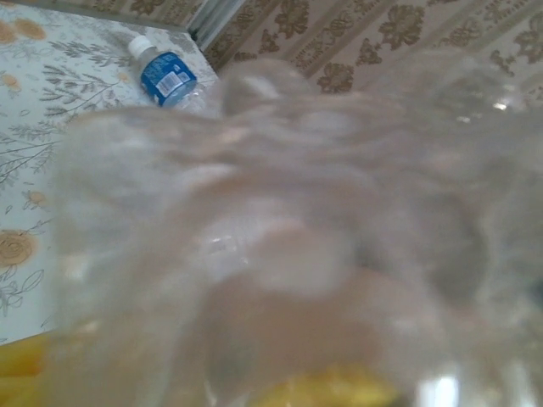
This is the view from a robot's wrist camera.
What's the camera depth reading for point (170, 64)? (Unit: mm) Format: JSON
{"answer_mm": 423}
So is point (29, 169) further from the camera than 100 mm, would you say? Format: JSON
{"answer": true}
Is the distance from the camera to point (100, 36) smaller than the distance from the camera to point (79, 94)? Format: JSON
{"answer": false}
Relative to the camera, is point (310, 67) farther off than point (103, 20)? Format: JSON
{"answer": true}
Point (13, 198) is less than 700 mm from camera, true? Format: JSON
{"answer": true}
